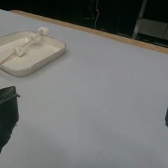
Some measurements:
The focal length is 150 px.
Operator: Which has the larger distance to the camera, the tray near (x=22, y=71) or the skewer near (x=20, y=47)? Answer in a sentence.
Robot: Out of the tray near (x=22, y=71) and the skewer near (x=20, y=47), the one further from the camera is the skewer.
Operator: Which object lies further away from the lens, the spot at pixel (x=127, y=58) or the spot at pixel (x=54, y=25)? Answer in a sentence.
Robot: Of the two, the spot at pixel (x=127, y=58) and the spot at pixel (x=54, y=25), the farther is the spot at pixel (x=54, y=25).
Operator: So is the spot at pixel (x=104, y=54) further from the camera than 55 cm, would you say? True or false?
Robot: False.
Operator: Assess if the spot at pixel (x=38, y=117) is at a larger distance from the camera than the spot at pixel (x=137, y=56). True or false?
Robot: False.
